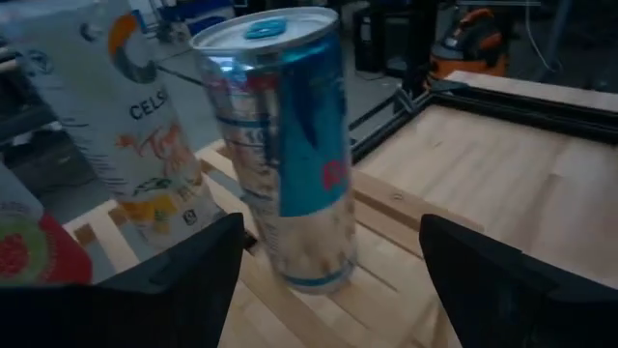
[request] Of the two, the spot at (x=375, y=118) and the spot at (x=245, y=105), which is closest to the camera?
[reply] the spot at (x=245, y=105)
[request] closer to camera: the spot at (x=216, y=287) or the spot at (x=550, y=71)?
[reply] the spot at (x=216, y=287)
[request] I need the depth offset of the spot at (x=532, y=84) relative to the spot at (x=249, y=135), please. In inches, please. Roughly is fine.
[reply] ~22 inches
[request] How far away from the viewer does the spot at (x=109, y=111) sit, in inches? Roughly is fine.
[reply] ~6 inches
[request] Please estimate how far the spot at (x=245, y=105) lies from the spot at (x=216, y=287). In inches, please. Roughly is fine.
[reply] ~2 inches
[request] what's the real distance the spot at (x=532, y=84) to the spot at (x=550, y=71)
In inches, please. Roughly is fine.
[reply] ~95 inches
